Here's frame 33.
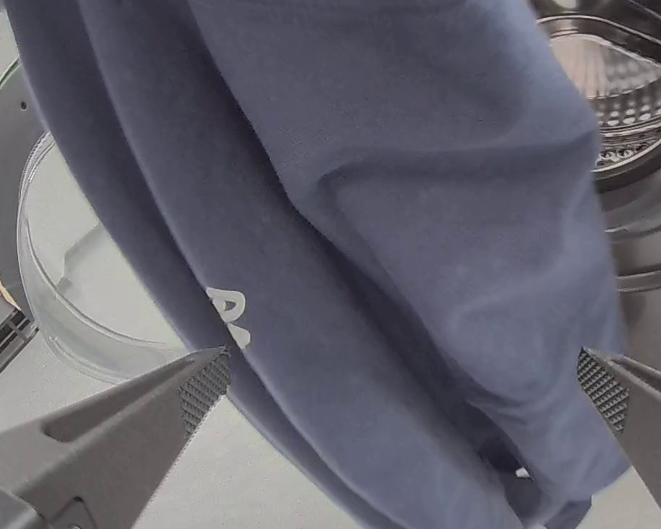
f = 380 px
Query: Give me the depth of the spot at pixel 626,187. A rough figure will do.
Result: 25 centimetres
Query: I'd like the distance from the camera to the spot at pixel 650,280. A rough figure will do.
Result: 27 centimetres
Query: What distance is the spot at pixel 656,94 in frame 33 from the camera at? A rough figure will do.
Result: 35 centimetres
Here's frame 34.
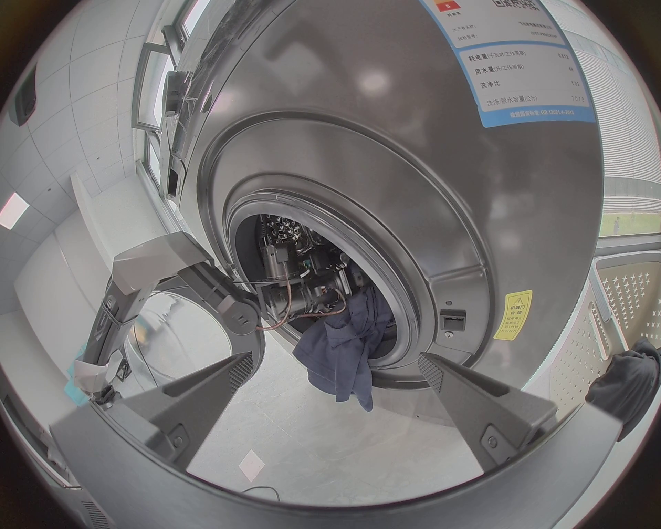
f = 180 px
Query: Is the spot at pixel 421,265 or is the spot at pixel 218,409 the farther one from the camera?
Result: The spot at pixel 421,265
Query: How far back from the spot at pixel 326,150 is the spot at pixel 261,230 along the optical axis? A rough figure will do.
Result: 20 centimetres
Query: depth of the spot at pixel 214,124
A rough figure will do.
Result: 12 centimetres
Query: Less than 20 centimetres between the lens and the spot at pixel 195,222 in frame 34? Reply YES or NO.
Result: NO
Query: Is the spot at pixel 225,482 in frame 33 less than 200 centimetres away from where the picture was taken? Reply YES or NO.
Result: YES
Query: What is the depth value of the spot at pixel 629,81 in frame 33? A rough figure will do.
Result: 36 centimetres
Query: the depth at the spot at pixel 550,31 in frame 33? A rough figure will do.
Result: 39 centimetres
